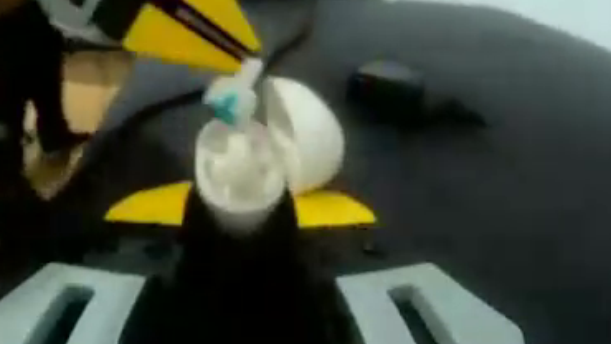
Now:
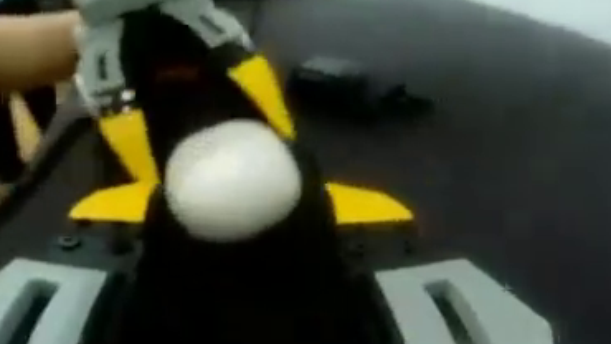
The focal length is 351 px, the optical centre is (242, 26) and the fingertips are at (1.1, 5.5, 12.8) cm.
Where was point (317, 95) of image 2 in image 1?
[374, 101]
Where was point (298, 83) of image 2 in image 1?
[357, 88]
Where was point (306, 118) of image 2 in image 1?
[362, 123]
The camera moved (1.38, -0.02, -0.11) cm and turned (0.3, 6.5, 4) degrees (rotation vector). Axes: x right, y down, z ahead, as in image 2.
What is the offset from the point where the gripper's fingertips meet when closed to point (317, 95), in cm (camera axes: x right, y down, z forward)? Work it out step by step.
In image 1: (374, 101)
Lens distortion: too large to triangulate
Depth ≈ 23.0 cm
Right of the camera ≈ 5.1 cm
Down from the camera ≈ 4.6 cm
From the fingertips = (right, down, depth) - fingertips = (5.1, 4.6, 23.0) - (1.1, 5.5, 12.8) = (4.0, -0.9, 10.2) cm
Between the fingers? no
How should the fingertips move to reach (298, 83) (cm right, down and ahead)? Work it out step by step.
In image 1: (357, 88)
Lens distortion: too large to triangulate
Depth ≈ 24.0 cm
Right of the camera = (x - centre x) · depth / focal length = (298 - 242) · 24.0 / 351 = 3.8 cm
Down from the camera = (y - centre y) · depth / focal length = (83 - 26) · 24.0 / 351 = 3.9 cm
From the fingertips = (right, down, depth) - fingertips = (3.8, 3.9, 24.0) - (1.1, 5.5, 12.8) = (2.7, -1.6, 11.2) cm
Between the fingers? no
